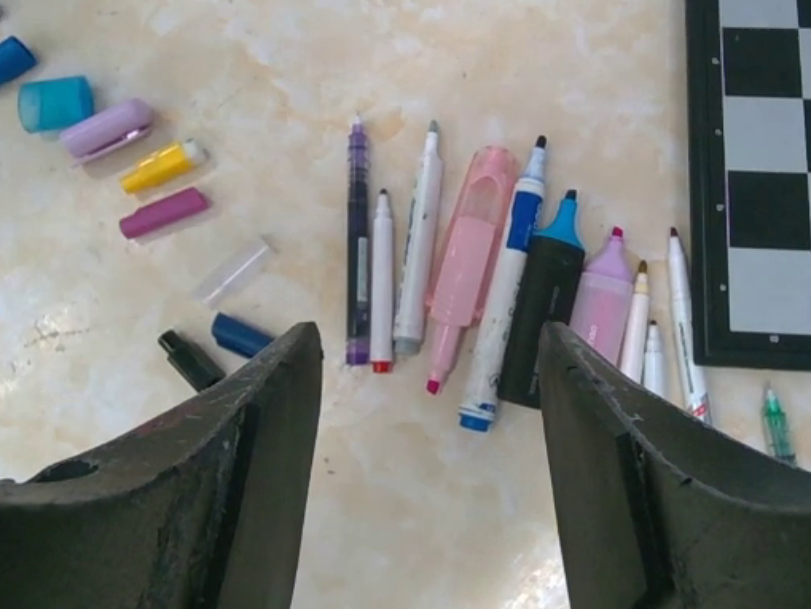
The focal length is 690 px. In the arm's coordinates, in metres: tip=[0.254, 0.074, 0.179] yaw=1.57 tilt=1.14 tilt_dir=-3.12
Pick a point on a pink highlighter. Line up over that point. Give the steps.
Pink highlighter: at (456, 300)
Where the gripper would land: (453, 388)
Offset right in the image: about 0.002 m
Offset up in the image: about 0.037 m
Image right, in the arm's axes = (cos(yaw), sin(yaw)) = (cos(1.57), sin(1.57)) = (0.001, 1.000)
Image up, in the arm's axes = (-sin(yaw), cos(yaw)) = (-1.000, 0.001)
Move = offset right * image right + offset up * image up = 0.002 * (0.001, 1.000) + 0.037 * (-1.000, 0.001) = (-0.037, 0.002) m
Goal = tip + move = (0.254, 0.074) + (-0.037, 0.002) = (0.217, 0.076) m
Length of the move = sqrt((-0.037)^2 + 0.002^2) = 0.037 m
Lined up before moving (within 0.02 m)? 0.037 >= 0.02, so no
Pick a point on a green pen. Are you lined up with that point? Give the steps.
Green pen: at (775, 420)
Where the gripper would land: (453, 388)
Offset right in the image: about 0.139 m
Offset up in the image: about -0.015 m
Image right, in the arm's axes = (cos(yaw), sin(yaw)) = (cos(1.57), sin(1.57)) = (0.001, 1.000)
Image up, in the arm's axes = (-sin(yaw), cos(yaw)) = (-1.000, 0.001)
Move = offset right * image right + offset up * image up = 0.139 * (0.001, 1.000) + (-0.015) * (-1.000, 0.001) = (0.015, 0.139) m
Goal = tip + move = (0.254, 0.074) + (0.015, 0.139) = (0.269, 0.213) m
Length of the move = sqrt(0.015^2 + 0.139^2) = 0.140 m
Lined up (within 0.02 m)? 0.140 >= 0.02, so no
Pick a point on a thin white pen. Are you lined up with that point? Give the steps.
Thin white pen: at (681, 305)
Where the gripper would land: (453, 388)
Offset right in the image: about 0.102 m
Offset up in the image: about 0.035 m
Image right, in the arm's axes = (cos(yaw), sin(yaw)) = (cos(1.57), sin(1.57)) = (0.001, 1.000)
Image up, in the arm's axes = (-sin(yaw), cos(yaw)) = (-1.000, 0.001)
Move = offset right * image right + offset up * image up = 0.102 * (0.001, 1.000) + 0.035 * (-1.000, 0.001) = (-0.035, 0.102) m
Goal = tip + move = (0.254, 0.074) + (-0.035, 0.102) = (0.219, 0.176) m
Length of the move = sqrt((-0.035)^2 + 0.102^2) = 0.108 m
Lined up (within 0.02 m)? 0.108 >= 0.02, so no
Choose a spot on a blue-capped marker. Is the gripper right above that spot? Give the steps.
Blue-capped marker: at (526, 201)
Where the gripper would land: (453, 388)
Offset right in the image: about 0.034 m
Offset up in the image: about 0.082 m
Image right, in the arm's axes = (cos(yaw), sin(yaw)) = (cos(1.57), sin(1.57)) = (0.001, 1.000)
Image up, in the arm's axes = (-sin(yaw), cos(yaw)) = (-1.000, 0.001)
Move = offset right * image right + offset up * image up = 0.034 * (0.001, 1.000) + 0.082 * (-1.000, 0.001) = (-0.082, 0.034) m
Goal = tip + move = (0.254, 0.074) + (-0.082, 0.034) = (0.172, 0.108) m
Length of the move = sqrt((-0.082)^2 + 0.034^2) = 0.089 m
Lined up (within 0.02 m)? 0.089 >= 0.02, so no
